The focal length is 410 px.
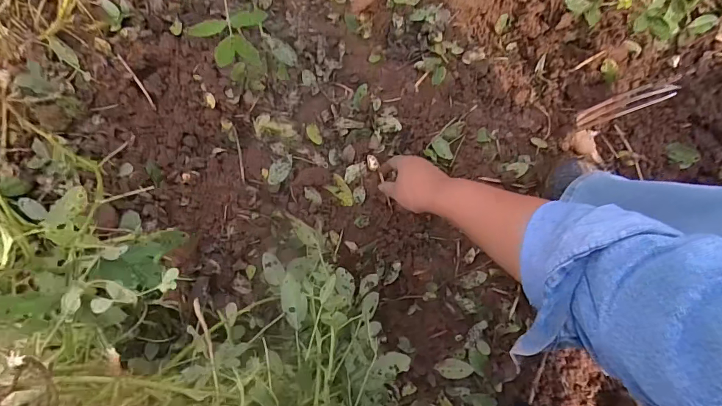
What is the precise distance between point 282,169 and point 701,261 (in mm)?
517

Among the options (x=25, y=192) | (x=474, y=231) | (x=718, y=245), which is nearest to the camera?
(x=718, y=245)

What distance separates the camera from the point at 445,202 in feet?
1.49

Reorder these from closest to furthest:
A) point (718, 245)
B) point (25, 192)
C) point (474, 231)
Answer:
point (718, 245) < point (474, 231) < point (25, 192)

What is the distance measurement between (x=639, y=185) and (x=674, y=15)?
9.38 inches

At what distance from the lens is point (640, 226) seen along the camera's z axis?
11.13 inches

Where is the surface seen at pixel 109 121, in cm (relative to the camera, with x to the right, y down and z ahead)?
(-38.7, -12.6, 62.9)

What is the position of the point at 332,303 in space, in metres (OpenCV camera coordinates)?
(-0.032, 0.114, 0.465)

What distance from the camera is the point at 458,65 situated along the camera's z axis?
2.150 feet

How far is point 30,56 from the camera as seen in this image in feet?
1.98

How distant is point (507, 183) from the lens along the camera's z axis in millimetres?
654

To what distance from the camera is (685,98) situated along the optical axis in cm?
65.7

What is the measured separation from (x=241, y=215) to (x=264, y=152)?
0.346ft

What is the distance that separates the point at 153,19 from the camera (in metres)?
0.62

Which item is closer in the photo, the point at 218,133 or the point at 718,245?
the point at 718,245

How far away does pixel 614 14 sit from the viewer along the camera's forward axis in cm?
67.5

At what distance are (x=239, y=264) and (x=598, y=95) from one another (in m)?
0.62

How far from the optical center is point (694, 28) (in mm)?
675

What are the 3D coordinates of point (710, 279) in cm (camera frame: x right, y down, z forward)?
(18.1, 4.0, 21.1)

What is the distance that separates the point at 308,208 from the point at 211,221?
14.7cm

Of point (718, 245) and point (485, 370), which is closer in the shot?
point (718, 245)

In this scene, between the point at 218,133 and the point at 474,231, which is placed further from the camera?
the point at 218,133

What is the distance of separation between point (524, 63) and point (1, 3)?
31.34 inches
